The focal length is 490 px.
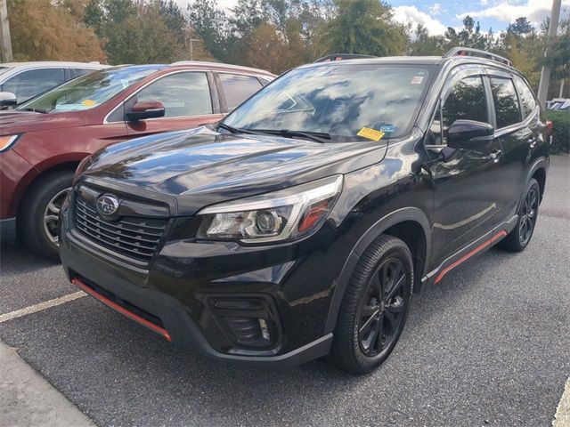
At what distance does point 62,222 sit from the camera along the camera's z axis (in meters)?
2.85

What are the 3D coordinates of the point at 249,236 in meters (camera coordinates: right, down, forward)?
(-0.15, 0.10, 2.11)

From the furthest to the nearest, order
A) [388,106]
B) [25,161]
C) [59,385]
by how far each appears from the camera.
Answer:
1. [25,161]
2. [388,106]
3. [59,385]

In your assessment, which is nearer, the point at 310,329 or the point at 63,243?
the point at 310,329

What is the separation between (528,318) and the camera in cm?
347

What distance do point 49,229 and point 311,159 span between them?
2563mm

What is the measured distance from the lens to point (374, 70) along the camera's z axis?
3410 mm

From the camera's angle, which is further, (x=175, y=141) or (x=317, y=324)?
(x=175, y=141)

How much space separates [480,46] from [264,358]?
68.7 metres

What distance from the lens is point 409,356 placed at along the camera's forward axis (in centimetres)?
292

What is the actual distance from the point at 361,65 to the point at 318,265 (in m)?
1.93

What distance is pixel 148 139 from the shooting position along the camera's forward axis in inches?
127

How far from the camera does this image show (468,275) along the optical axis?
4.25 m

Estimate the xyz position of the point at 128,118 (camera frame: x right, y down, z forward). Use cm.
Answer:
(-141, -86, 441)

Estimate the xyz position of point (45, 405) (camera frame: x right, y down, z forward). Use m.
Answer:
(-1.14, 0.92, 2.33)

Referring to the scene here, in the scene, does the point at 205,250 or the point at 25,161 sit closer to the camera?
the point at 205,250

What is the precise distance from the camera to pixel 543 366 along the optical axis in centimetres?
287

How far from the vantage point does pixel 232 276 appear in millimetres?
2062

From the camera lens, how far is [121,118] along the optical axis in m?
4.39

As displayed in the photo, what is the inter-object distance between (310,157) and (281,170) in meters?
0.26

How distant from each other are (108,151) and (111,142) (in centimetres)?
132

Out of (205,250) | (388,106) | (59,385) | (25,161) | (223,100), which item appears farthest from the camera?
(223,100)

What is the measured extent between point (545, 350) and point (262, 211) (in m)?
2.14
